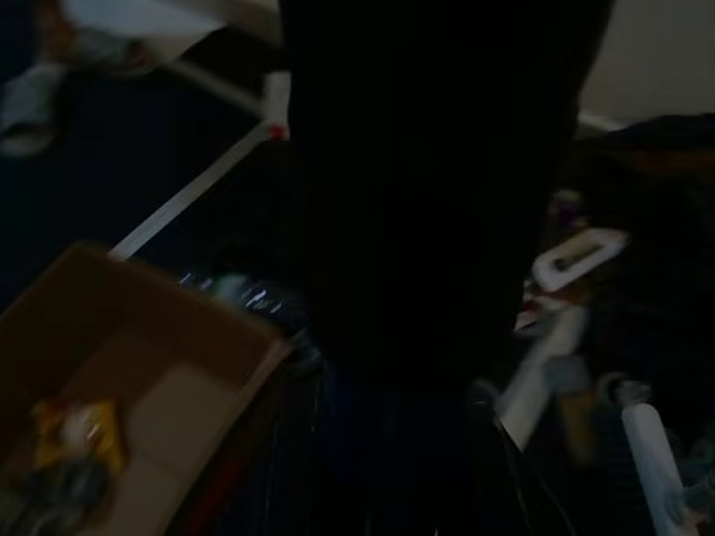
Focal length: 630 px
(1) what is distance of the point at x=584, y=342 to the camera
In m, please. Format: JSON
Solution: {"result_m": 0.815}
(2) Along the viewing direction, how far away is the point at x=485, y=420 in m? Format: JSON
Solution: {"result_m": 0.080}
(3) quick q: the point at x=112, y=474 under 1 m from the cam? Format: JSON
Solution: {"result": true}
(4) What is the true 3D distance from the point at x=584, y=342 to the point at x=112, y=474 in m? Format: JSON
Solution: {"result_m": 0.602}
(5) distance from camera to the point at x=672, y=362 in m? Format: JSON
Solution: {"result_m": 0.770}
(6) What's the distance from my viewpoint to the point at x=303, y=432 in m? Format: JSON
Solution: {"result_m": 0.081}
